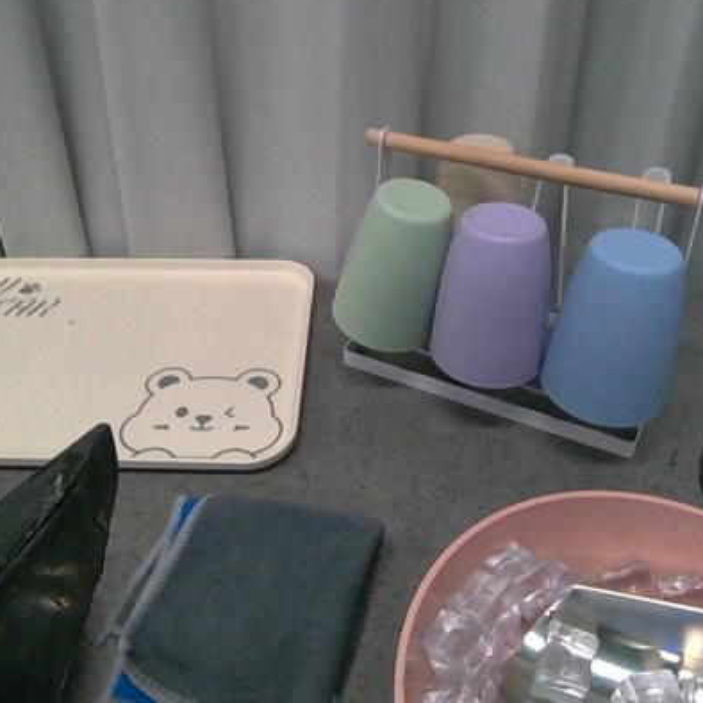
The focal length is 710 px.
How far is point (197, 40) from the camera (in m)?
0.58
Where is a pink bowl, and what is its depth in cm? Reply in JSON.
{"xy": [595, 532], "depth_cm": 33.2}
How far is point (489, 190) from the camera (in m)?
0.54
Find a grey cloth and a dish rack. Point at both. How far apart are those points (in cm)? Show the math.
Grey cloth: pixel (238, 614), depth ≈ 36.9 cm
Dish rack: pixel (523, 404), depth ≈ 50.3 cm
Difference in the image plane ≈ 20.3 cm
Depth difference = 50.3 - 36.9 = 13.4 cm
Total distance = sqrt(difference in the image plane^2 + depth difference^2) = sqrt(20.3^2 + 13.4^2) = 24.3 cm
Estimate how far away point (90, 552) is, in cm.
9.0
